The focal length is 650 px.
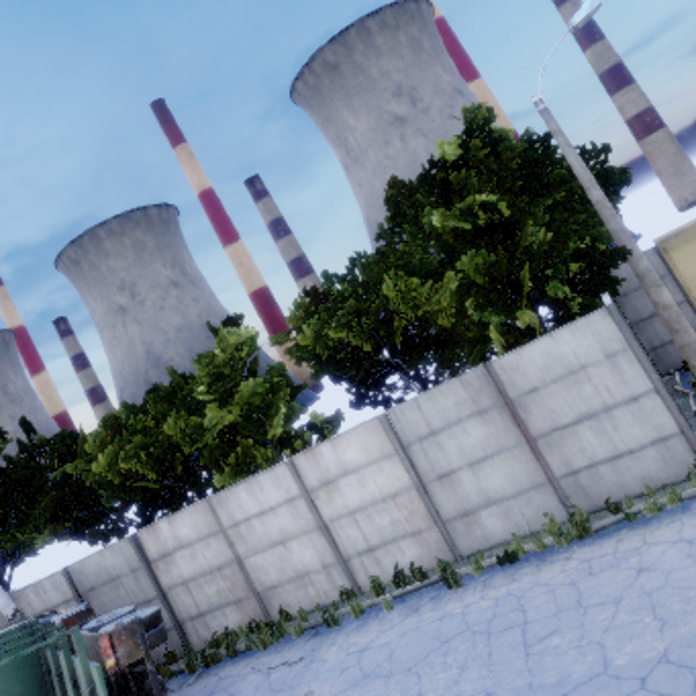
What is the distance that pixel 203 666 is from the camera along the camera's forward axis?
1751 cm

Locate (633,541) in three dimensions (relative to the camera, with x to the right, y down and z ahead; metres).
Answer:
(5.03, 3.42, 12.80)

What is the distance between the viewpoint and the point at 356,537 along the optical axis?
16.6m

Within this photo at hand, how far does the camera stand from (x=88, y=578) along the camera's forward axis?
1939 cm

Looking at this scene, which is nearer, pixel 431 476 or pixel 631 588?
pixel 631 588

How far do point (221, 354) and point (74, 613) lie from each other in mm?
8023

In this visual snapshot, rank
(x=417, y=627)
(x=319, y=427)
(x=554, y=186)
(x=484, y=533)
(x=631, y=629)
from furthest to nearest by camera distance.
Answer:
(x=554, y=186)
(x=319, y=427)
(x=484, y=533)
(x=417, y=627)
(x=631, y=629)

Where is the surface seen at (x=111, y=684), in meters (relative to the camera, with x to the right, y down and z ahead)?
(-4.48, 6.21, 12.25)

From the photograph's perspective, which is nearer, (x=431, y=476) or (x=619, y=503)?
(x=619, y=503)

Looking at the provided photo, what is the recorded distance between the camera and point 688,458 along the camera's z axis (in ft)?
46.1

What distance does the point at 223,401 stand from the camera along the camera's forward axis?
61.4ft

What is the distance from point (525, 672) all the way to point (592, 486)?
204 inches

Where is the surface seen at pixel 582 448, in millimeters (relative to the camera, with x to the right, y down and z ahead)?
(4798, 2020, 14611)

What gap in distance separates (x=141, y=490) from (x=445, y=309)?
36.6 feet

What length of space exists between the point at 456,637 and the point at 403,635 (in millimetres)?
1467

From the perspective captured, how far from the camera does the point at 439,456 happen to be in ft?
51.7

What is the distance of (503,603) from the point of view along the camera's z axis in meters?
13.0

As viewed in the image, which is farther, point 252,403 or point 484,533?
point 252,403

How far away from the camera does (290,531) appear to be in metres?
17.1

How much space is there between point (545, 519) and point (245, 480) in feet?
23.8

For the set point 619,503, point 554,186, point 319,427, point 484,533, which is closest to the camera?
point 619,503

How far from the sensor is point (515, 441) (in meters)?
15.1

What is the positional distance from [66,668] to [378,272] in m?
13.3
